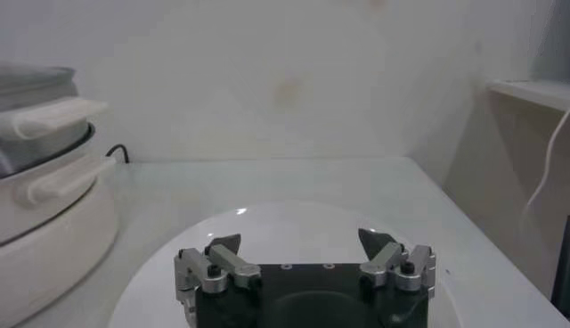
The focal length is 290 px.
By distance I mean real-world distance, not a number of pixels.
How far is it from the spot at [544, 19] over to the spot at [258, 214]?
Approximately 23.9 in
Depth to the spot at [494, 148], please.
Approximately 24.8 in
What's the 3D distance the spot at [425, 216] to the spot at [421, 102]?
Approximately 10.2 in
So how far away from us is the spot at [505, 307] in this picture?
Approximately 11.4 in
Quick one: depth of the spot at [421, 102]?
Approximately 23.0 in
